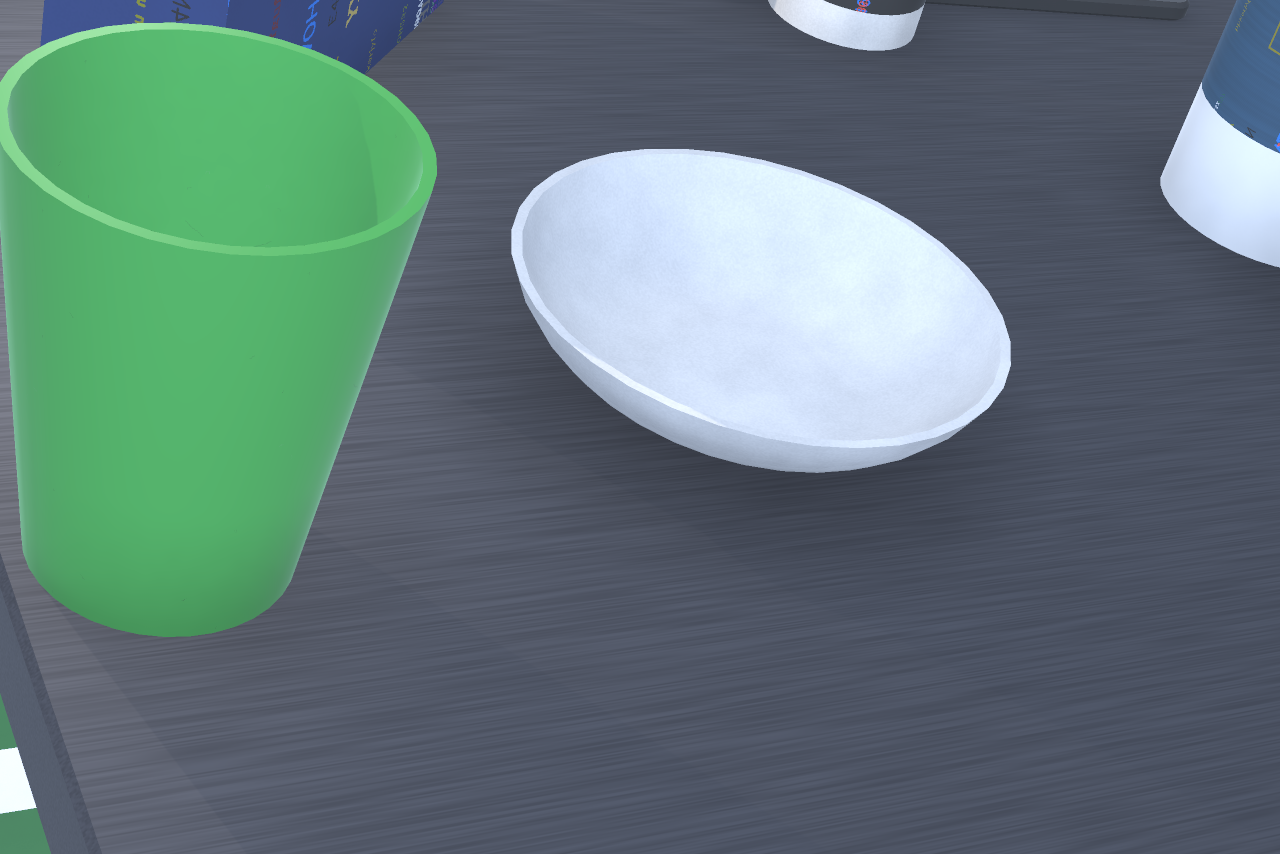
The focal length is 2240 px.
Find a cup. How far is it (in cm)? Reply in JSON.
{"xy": [186, 341], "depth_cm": 44.6}
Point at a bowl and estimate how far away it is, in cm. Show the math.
Location: (757, 309)
Endpoints: (512, 232), (998, 394)
Apparent span = √((998 − 512)² + (394 − 232)²) = 512 px
Real span ≈ 14.0 cm
Distance = focal length × real span ÷ apparent span = 2240 × 14.0 ÷ 512 = 61.2 cm
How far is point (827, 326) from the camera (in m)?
0.67
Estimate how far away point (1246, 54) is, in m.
0.76
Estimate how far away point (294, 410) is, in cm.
47.0
